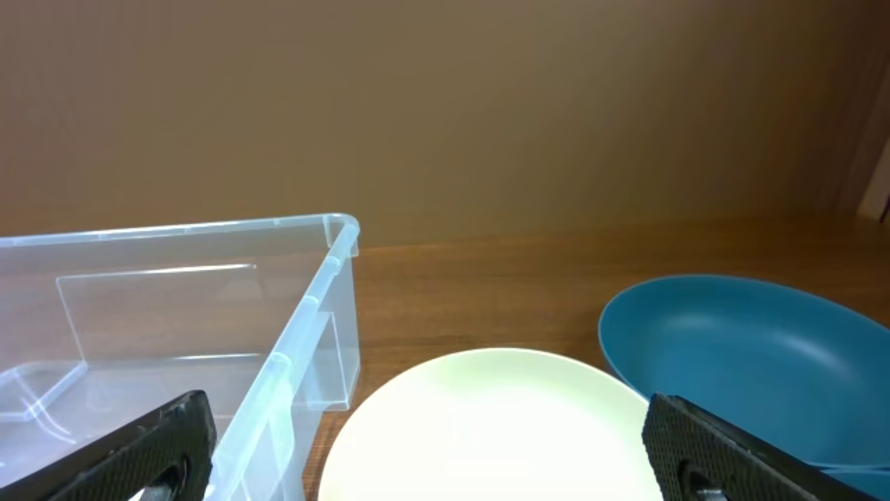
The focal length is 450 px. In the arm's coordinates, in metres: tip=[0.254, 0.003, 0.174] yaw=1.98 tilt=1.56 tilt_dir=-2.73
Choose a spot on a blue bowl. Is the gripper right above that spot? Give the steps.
Blue bowl: at (743, 345)
Going straight down, the gripper lands: below the image
Error right in the image ≈ 0.241 m
Error up in the image ≈ 0.240 m
Image right, in the arm's axes = (cos(yaw), sin(yaw)) = (cos(1.98), sin(1.98)) = (-0.398, 0.917)
Image up, in the arm's axes = (-sin(yaw), cos(yaw)) = (-0.917, -0.398)
Move = error right × image right + error up × image up = 0.241 × (-0.398, 0.917) + 0.240 × (-0.917, -0.398) = (-0.316, 0.125) m
New position = tip + move = (0.254, 0.003) + (-0.316, 0.125) = (-0.062, 0.128) m
Distance to move = √((-0.316)² + 0.125²) = 0.340 m
Lined up (within 0.02 m)? 0.340 ≥ 0.02, so no
